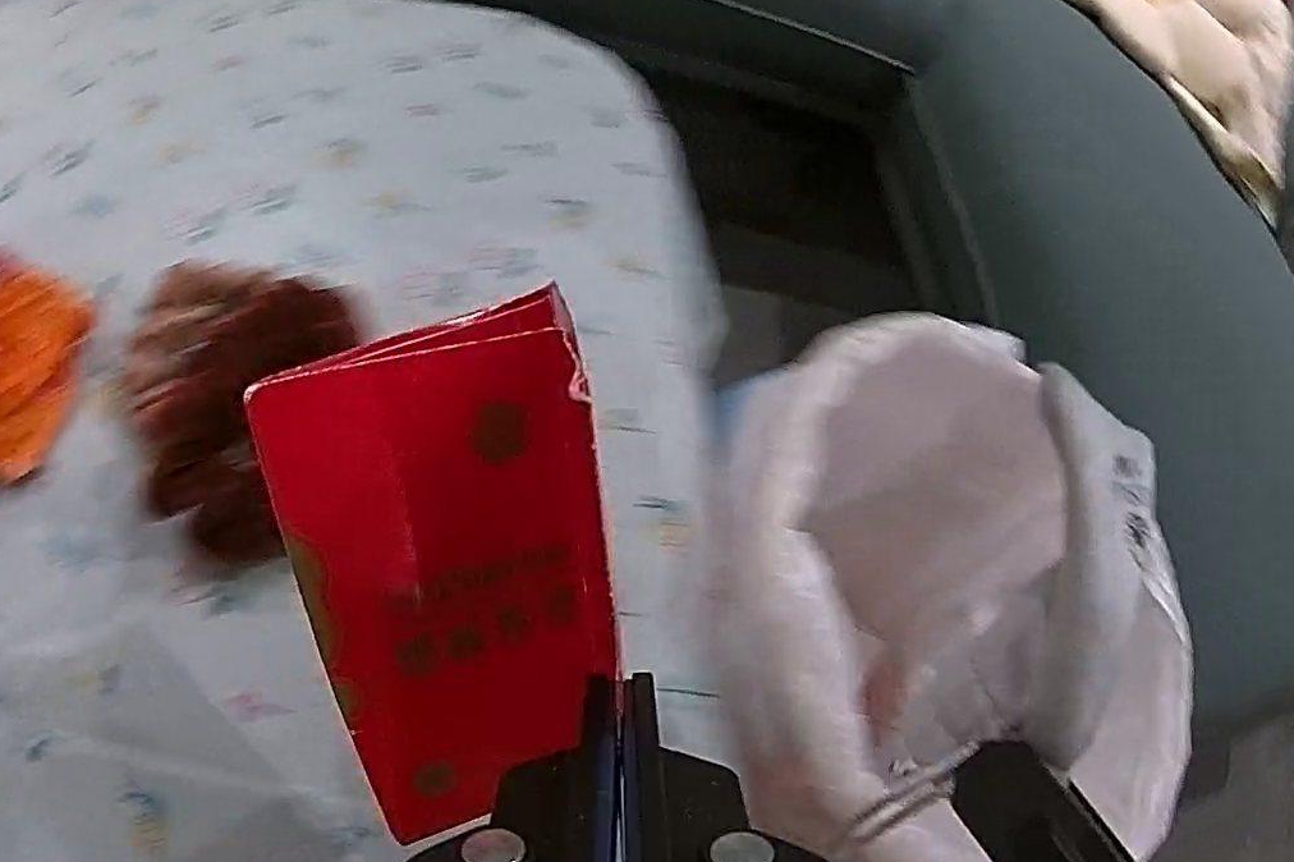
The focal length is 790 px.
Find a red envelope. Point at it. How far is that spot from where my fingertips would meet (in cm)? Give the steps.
Where the fingertips would meet: pixel (619, 694), depth ~ 13.1 cm
Red envelope: pixel (428, 464), depth ~ 10.8 cm
Forward = object depth - fingertip depth = 10.8 - 13.1 = -2.3 cm
Right of the fingertips ~ -2.7 cm
Down from the fingertips ~ -3.8 cm
Straight-line distance = sqrt(forward**2 + right**2 + down**2) = sqrt((-2.3)**2 + (-2.7)**2 + (-3.8)**2) = 5.2 cm
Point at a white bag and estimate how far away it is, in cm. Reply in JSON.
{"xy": [940, 545], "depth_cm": 42.7}
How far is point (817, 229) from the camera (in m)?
1.05
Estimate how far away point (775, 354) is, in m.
0.93
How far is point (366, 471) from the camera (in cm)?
10.6
